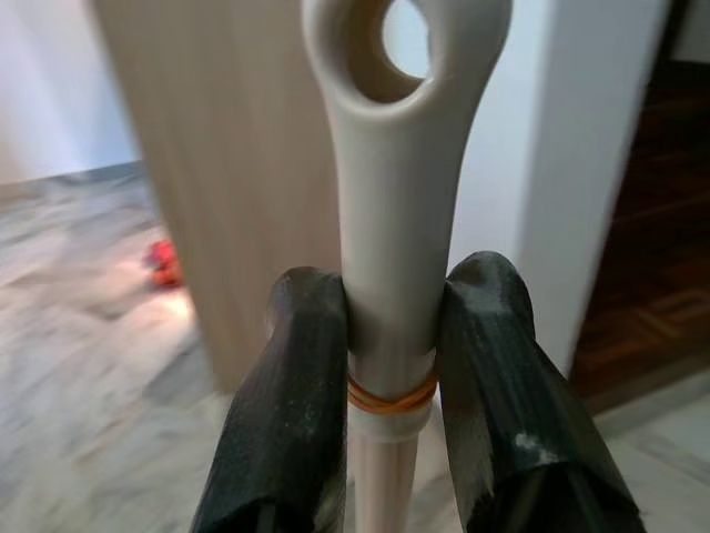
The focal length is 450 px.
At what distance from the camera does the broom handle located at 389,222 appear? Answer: ~7.4 cm
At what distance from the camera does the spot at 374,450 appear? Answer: ~11.5 cm
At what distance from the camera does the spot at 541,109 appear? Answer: ~49.8 cm
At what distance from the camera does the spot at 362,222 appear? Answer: ~7.7 cm
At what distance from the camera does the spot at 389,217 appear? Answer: ~7.3 cm
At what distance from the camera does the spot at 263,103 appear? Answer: ~81.9 cm
